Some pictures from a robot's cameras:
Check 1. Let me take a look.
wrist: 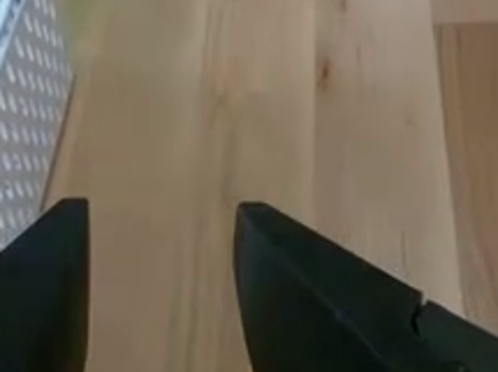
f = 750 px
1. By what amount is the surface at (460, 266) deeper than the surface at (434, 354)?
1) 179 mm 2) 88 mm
1) 179 mm
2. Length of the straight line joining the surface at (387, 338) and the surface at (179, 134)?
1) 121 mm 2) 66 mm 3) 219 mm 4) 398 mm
3) 219 mm
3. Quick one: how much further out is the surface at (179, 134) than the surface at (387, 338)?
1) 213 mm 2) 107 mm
1) 213 mm
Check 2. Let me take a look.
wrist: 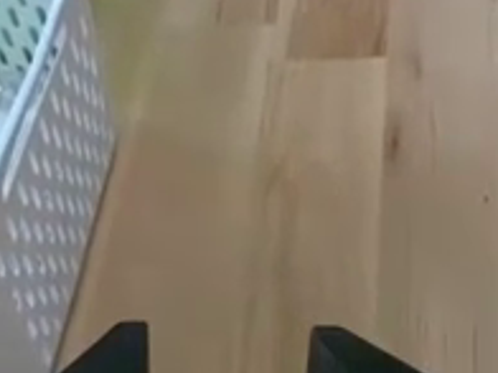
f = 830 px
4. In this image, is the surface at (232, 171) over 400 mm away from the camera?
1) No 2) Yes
1) No
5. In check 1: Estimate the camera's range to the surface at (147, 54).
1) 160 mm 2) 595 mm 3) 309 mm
3) 309 mm
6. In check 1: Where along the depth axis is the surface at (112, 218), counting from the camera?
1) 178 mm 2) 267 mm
2) 267 mm
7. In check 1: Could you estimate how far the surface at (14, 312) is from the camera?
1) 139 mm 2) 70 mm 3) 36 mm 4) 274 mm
2) 70 mm
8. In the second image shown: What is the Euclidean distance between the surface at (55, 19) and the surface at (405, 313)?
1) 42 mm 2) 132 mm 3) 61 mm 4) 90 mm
2) 132 mm
